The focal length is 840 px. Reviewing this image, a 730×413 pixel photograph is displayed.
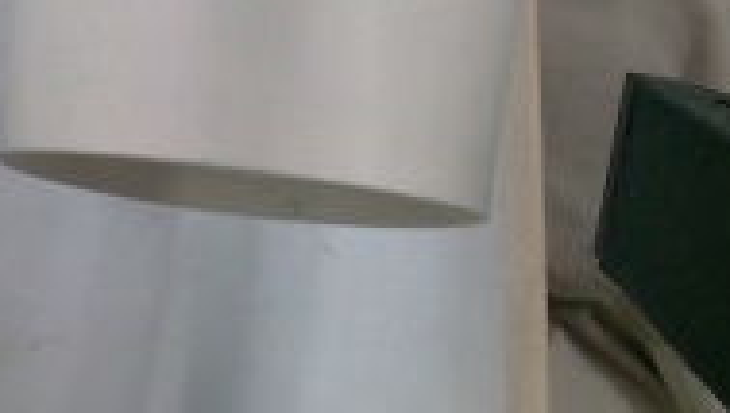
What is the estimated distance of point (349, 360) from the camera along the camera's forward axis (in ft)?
0.696

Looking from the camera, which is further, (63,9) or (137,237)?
(137,237)

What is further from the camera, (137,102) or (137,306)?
(137,306)

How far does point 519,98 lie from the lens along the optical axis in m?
0.241

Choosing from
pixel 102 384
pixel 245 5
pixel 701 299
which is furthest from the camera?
pixel 102 384

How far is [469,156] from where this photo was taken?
7.9cm

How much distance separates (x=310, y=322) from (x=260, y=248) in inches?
0.84

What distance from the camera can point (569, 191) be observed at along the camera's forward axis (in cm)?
40.4

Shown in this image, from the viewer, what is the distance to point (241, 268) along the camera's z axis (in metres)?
0.209

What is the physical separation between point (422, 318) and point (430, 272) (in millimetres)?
12

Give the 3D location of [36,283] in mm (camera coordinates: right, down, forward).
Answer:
(-79, 19, 195)

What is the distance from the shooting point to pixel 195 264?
20.7cm

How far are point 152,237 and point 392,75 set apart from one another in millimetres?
145

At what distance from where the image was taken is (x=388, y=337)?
0.216m

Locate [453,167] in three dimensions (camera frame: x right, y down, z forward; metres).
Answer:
(0.007, -0.004, 0.078)

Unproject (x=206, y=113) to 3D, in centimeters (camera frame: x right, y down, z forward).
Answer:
(-1.3, -0.8, 6.8)

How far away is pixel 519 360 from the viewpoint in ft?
0.734

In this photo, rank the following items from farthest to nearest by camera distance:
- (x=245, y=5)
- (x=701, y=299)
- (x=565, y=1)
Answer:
(x=565, y=1) > (x=701, y=299) > (x=245, y=5)

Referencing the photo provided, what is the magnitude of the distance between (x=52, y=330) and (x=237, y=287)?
46 mm

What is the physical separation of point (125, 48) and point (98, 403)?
146mm

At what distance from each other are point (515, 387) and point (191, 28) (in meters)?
0.172

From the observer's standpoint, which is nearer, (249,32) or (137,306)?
(249,32)

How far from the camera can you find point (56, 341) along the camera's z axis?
0.194 metres
